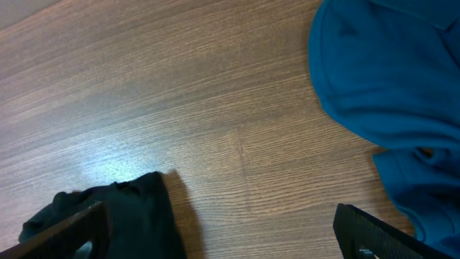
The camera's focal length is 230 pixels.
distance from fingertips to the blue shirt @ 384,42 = 237 mm
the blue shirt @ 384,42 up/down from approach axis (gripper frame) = up by 54 mm
